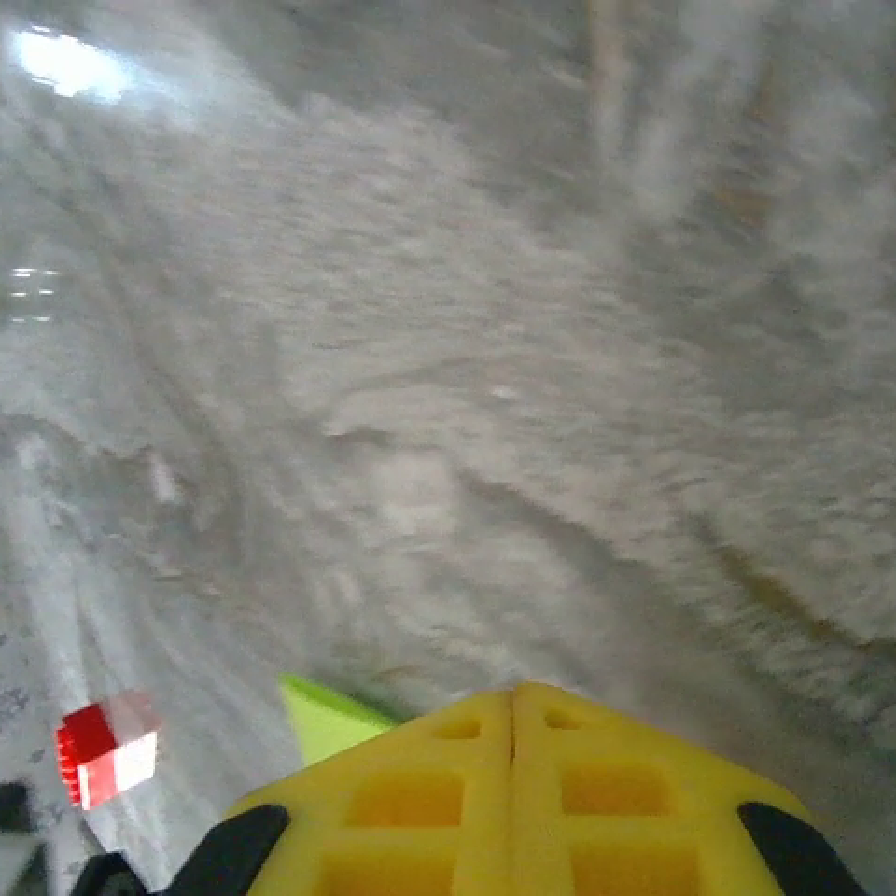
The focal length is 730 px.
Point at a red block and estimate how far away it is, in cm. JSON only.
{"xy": [105, 738], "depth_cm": 40.4}
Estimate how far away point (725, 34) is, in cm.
6.6
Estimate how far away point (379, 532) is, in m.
0.134
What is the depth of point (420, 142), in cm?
10.0
